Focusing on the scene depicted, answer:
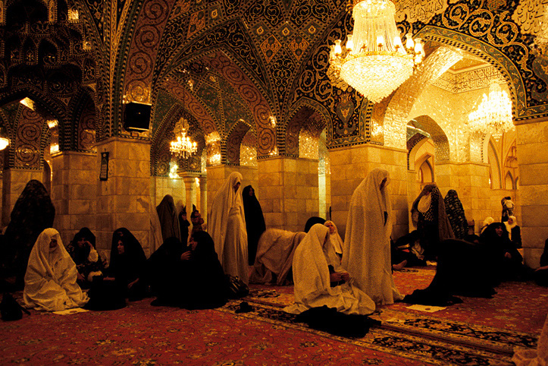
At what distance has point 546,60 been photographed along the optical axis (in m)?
5.22

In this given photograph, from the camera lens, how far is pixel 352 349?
2.69 m

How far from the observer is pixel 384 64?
492cm

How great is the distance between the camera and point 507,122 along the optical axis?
26.9 ft

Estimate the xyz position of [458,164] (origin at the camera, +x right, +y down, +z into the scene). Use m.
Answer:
(4.41, -0.44, 10.06)

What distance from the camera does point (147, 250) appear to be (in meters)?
6.31

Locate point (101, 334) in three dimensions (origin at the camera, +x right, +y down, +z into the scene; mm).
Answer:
(-1287, 1131, 3160)

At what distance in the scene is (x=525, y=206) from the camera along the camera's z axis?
537cm

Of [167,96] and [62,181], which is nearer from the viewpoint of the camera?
[62,181]

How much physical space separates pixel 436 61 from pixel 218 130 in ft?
16.0

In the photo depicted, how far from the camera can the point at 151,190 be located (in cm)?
1295

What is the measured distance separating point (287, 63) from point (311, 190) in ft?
8.42

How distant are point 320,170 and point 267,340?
33.4 feet

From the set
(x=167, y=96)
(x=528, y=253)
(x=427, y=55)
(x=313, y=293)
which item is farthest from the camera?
(x=167, y=96)

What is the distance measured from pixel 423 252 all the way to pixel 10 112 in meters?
9.05

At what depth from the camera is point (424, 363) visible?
2445 millimetres

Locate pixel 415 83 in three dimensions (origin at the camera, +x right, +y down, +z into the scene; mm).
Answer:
(2448, -1708, 7293)

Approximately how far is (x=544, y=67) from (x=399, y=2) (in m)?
2.44

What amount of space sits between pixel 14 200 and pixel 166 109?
4089mm

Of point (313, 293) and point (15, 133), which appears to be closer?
point (313, 293)

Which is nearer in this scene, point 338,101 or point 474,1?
point 474,1

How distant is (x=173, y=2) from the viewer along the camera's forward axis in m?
6.31

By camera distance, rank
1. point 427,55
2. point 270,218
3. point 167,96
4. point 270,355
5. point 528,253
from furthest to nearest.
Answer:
point 167,96 > point 270,218 > point 427,55 > point 528,253 > point 270,355
